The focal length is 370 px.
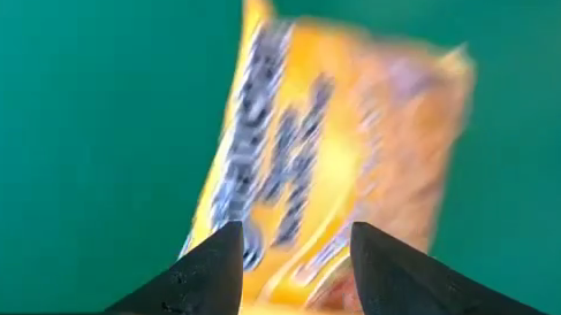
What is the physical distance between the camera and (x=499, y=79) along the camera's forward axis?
212mm

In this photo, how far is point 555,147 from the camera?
8.61 inches

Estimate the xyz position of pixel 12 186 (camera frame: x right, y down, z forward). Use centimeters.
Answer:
(-11.0, 1.2, 14.7)

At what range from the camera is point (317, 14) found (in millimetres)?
186

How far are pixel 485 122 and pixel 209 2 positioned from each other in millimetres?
157

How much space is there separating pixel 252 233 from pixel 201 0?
11.1cm

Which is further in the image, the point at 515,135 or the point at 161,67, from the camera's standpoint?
the point at 515,135

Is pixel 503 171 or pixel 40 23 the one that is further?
pixel 503 171

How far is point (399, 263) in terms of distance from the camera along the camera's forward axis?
0.252ft

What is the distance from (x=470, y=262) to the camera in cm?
19.9

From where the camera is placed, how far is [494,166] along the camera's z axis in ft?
0.679

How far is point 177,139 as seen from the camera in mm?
165

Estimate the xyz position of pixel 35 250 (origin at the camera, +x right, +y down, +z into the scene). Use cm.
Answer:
(-10.2, 3.8, 14.7)

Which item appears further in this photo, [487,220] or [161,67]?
[487,220]

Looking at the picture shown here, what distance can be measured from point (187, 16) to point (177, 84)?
0.104 ft

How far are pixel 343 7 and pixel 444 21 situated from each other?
5.8cm

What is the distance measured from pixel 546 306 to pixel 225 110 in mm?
207

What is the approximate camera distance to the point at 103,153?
0.157m

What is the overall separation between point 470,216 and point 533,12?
0.409ft

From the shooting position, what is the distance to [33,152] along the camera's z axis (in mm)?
150

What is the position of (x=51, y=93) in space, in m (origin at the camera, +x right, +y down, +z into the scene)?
(-0.097, -0.027, 0.153)
